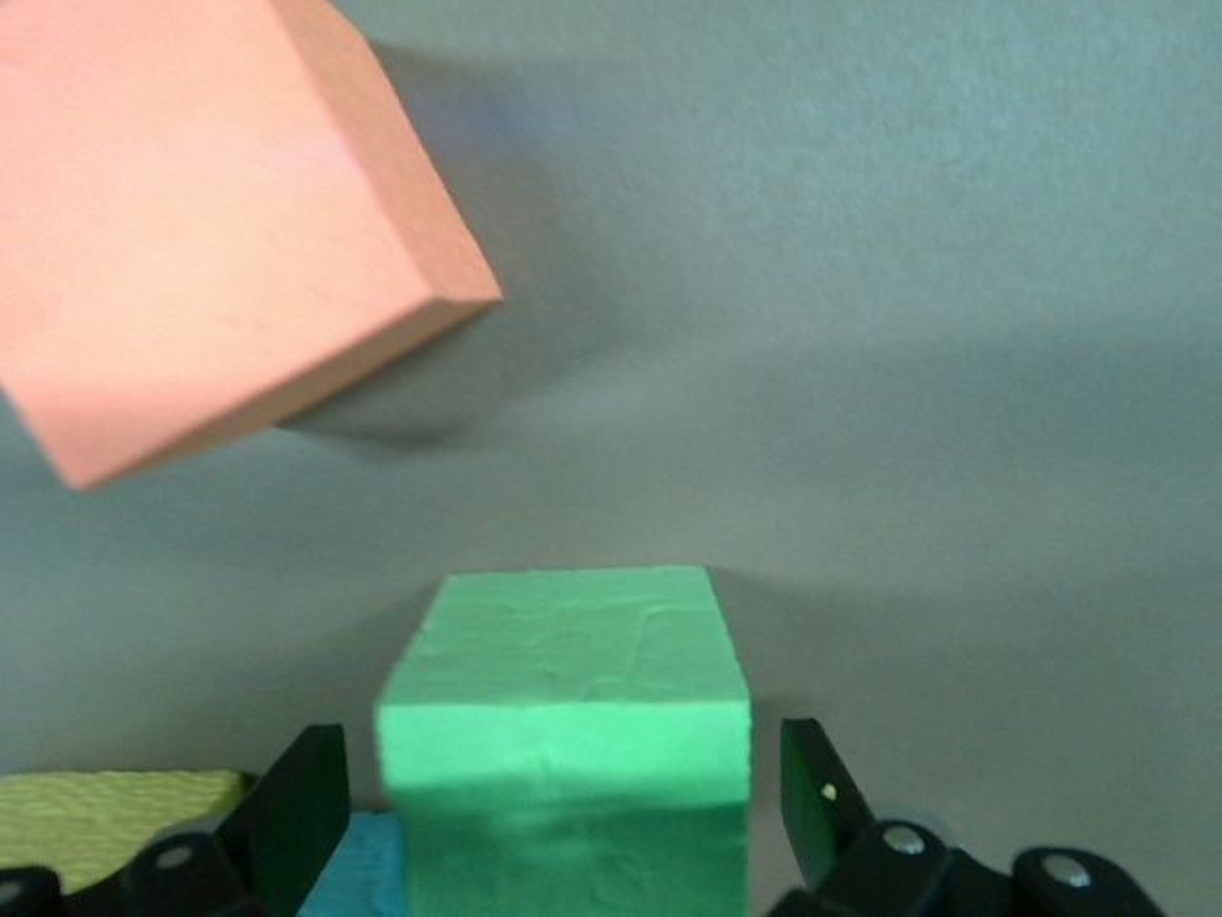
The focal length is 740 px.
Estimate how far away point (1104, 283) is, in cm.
15.5
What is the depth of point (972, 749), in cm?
17.8
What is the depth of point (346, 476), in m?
0.17
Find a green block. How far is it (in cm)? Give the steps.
Pixel: (566, 711)
Endpoints: (379, 742), (747, 742)
Size in pixels = 747 - 379 = 368 px
True size: about 5.5 cm
Distance from the camera = focal length * true size / size in pixels = 740 * 5.5 / 368 = 11.1 cm
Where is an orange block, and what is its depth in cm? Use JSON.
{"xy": [235, 234], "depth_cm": 9.9}
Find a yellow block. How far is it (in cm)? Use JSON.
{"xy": [79, 826], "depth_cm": 16.6}
